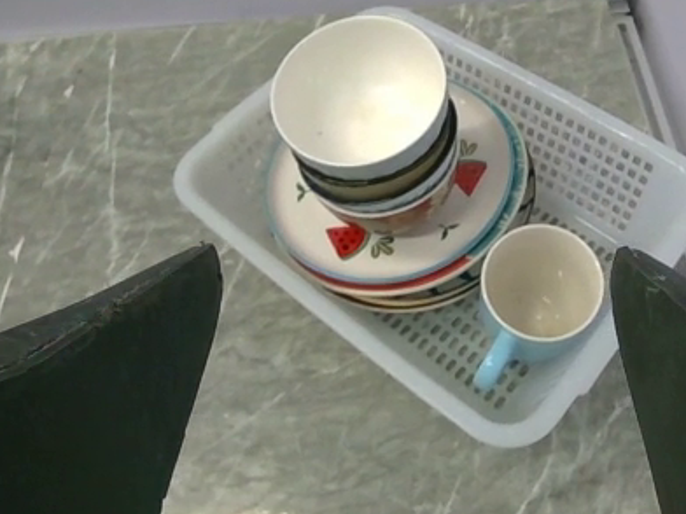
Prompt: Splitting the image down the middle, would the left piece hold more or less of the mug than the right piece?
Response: less

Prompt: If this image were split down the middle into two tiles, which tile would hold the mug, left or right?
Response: right

